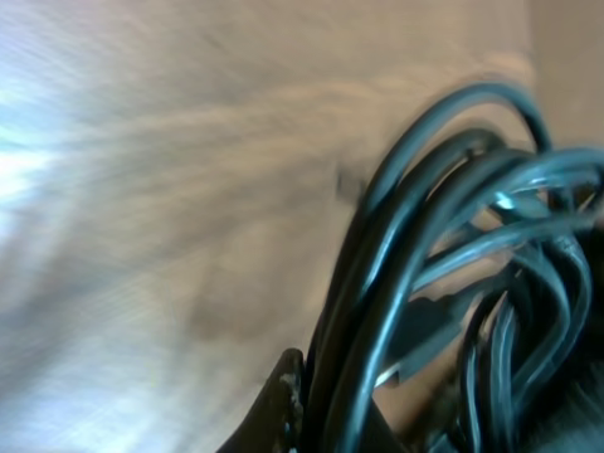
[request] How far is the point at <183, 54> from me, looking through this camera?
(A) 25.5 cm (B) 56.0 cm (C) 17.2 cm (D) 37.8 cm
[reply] A
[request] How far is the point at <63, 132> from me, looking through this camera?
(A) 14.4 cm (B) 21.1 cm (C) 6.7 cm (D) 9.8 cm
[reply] B
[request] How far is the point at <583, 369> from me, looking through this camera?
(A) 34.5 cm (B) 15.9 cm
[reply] B
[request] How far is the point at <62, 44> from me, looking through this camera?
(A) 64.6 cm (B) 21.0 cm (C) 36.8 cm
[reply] B
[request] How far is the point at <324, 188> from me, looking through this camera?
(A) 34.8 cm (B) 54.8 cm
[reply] A
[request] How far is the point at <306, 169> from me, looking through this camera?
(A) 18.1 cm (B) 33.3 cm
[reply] B
